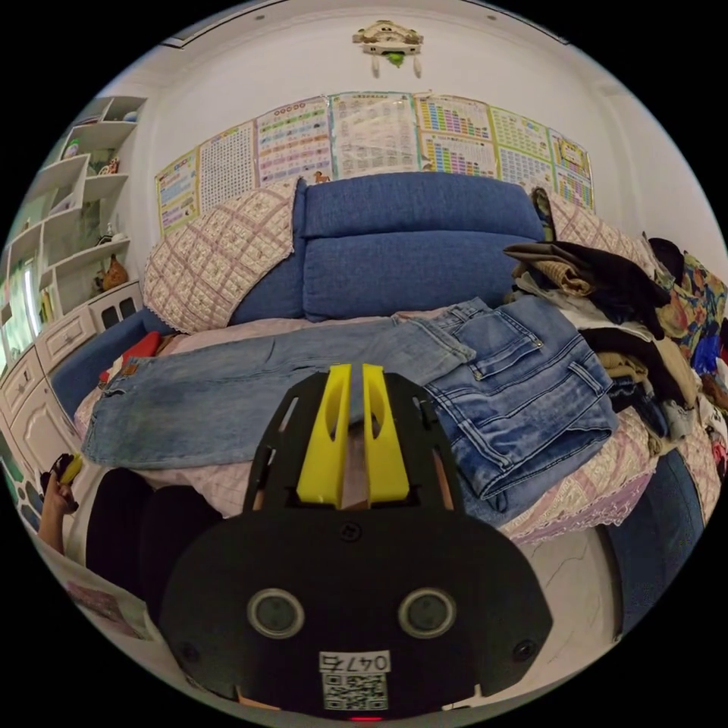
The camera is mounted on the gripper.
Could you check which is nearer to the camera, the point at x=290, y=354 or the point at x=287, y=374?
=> point at x=287, y=374
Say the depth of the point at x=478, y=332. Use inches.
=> 16.2
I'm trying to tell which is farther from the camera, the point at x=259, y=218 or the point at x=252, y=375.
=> point at x=259, y=218
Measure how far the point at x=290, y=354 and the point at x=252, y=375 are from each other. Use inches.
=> 5.4
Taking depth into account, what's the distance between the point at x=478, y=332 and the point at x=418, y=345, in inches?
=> 5.6
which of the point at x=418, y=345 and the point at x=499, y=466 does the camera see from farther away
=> point at x=418, y=345
